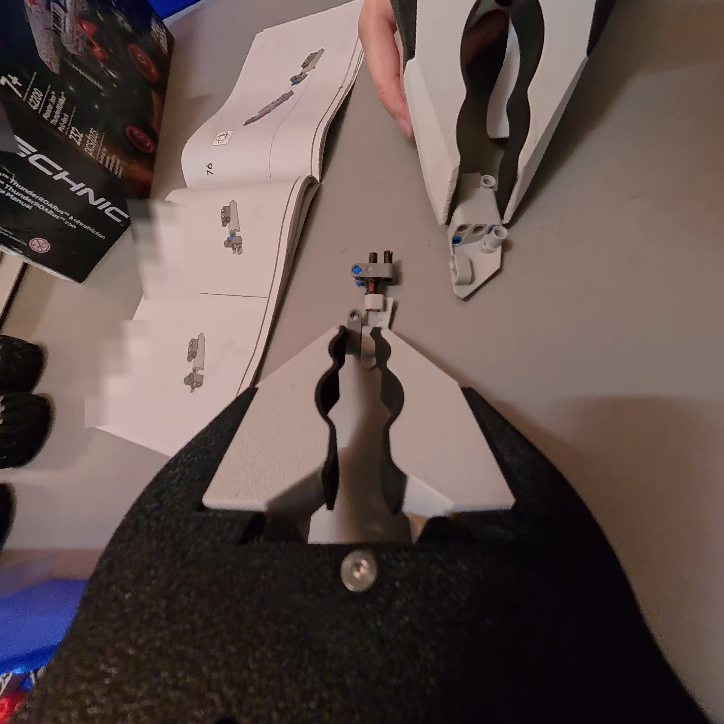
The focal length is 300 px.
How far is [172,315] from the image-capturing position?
0.215m

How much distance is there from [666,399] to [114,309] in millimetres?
343

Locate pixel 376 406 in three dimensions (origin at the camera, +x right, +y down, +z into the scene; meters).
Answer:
(0.007, 0.022, 0.151)

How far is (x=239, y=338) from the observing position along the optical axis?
7.43 inches

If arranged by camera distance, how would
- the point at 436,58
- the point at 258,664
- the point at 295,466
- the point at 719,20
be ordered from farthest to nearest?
1. the point at 719,20
2. the point at 436,58
3. the point at 295,466
4. the point at 258,664

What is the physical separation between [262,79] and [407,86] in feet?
0.731

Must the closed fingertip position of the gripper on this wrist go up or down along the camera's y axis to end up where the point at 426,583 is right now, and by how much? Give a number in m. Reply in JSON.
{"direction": "down", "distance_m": 0.050}

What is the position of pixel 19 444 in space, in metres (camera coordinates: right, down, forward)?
(-0.238, 0.057, 0.211)

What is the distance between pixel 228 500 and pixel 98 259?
313 mm

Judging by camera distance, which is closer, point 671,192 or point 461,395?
point 461,395

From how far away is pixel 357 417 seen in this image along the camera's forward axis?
153 mm

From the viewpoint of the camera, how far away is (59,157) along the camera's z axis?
0.718 feet

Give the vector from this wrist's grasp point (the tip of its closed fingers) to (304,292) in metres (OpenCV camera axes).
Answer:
(-0.035, -0.028, 0.035)

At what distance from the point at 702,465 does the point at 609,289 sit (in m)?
0.074

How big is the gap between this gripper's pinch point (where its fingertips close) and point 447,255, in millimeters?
64

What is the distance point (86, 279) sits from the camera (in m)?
0.268

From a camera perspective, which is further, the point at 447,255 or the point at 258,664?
the point at 447,255

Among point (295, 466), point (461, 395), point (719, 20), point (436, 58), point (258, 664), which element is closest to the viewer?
point (258, 664)

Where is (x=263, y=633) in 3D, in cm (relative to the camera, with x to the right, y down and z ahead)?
(-1.4, 3.9, 4.3)

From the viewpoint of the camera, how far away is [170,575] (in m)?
0.052

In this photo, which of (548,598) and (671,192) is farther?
(671,192)

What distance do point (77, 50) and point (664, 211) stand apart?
41.2cm

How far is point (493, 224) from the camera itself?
0.477 ft

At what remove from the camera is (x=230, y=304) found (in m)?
0.198

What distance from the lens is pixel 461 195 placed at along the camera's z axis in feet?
0.496

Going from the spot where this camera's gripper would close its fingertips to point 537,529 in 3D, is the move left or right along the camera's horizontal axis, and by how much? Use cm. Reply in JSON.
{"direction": "right", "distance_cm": 3.4}

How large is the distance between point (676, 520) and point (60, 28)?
470mm
